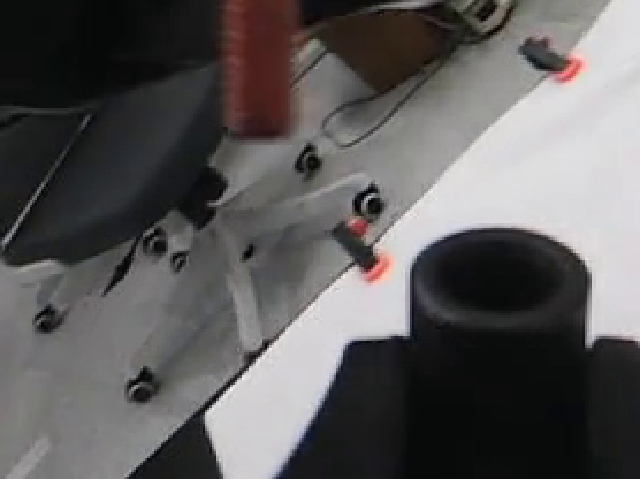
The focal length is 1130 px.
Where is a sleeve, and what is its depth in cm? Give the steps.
Location: (498, 438)
Edges: (404, 412), (586, 414)
Span in pixels = sqrt((586 - 404)^2 + (414 - 412)^2) = 182 px
Real span ≈ 1.7 cm
Depth = focal length * real span / span in pixels = 1130 * 1.7 / 182 = 10.6 cm
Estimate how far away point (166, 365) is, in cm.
211.8
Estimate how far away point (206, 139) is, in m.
1.893
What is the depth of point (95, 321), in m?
2.446
